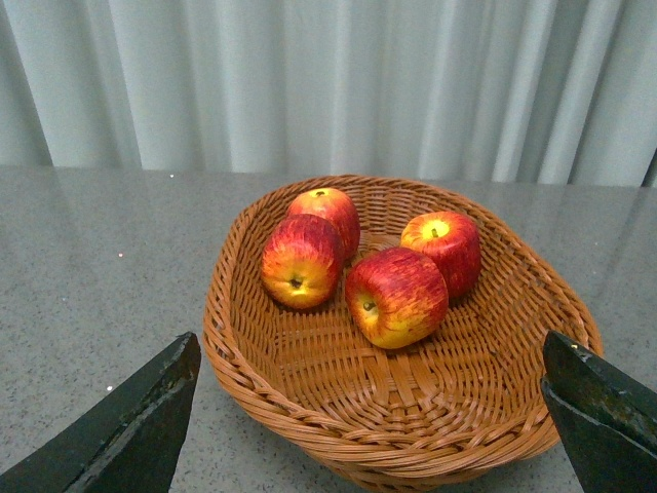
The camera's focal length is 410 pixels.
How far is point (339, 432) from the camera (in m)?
0.174
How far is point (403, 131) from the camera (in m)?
0.648
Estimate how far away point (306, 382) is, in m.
0.265
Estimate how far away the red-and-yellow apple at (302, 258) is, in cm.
32.3
